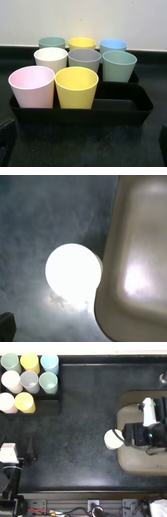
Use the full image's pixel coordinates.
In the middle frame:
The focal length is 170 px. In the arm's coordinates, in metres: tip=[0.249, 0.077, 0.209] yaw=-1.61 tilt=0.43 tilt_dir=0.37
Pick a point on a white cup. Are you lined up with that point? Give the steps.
White cup: pixel (73, 271)
Where the gripper would land: (119, 266)
Error right in the image ≈ -0.052 m
Error up in the image ≈ 0.016 m (measured parallel to the ground, though from here the point appears below the landing spot)
Image right, in the arm's axes = (cos(yaw), sin(yaw)) = (cos(-1.61), sin(-1.61)) = (-0.039, -0.999)
Image up, in the arm's axes = (-sin(yaw), cos(yaw)) = (0.999, -0.039)
Move = error right × image right + error up × image up = -0.052 × (-0.039, -0.999) + 0.016 × (0.999, -0.039) = (0.018, 0.051) m
Goal = tip + move = (0.249, 0.077) + (0.018, 0.051) = (0.267, 0.128) m
Length of the move = √(0.018² + 0.051²) = 0.054 m
Lined up (within 0.02 m)? 0.054 ≥ 0.02, so no
